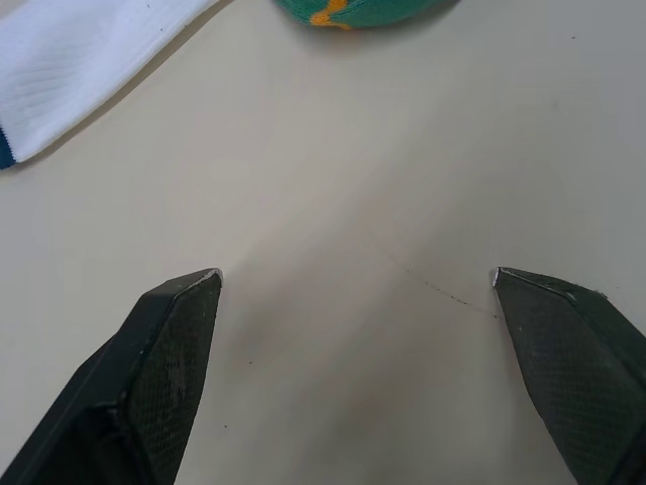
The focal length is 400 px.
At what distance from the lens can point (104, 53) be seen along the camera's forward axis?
6.54 inches

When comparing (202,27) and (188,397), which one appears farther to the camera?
(202,27)

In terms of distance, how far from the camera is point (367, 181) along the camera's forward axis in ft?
0.395

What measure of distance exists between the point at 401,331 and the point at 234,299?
0.048 meters

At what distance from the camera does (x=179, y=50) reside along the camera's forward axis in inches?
6.28

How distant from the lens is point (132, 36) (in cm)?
16.5

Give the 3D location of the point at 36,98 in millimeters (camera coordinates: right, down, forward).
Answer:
(-120, -60, 165)

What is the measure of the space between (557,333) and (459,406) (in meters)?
0.033

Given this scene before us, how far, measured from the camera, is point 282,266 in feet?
0.383

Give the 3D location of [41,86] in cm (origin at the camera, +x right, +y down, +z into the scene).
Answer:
(-11.9, -6.6, 16.7)

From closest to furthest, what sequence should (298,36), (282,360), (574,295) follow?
(574,295)
(282,360)
(298,36)

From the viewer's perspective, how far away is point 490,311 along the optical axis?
0.102 m

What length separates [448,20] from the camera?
0.132 m

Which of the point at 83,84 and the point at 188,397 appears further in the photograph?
the point at 83,84

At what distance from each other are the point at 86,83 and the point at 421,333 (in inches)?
6.45

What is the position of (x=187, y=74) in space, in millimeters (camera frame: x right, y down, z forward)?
(-53, -66, 156)

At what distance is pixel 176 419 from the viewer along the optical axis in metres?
0.069

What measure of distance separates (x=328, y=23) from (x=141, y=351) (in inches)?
4.28

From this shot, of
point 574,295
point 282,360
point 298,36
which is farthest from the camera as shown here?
point 298,36

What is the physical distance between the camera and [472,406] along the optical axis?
0.311ft

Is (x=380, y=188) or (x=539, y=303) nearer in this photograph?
(x=539, y=303)

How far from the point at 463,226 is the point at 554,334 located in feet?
0.140
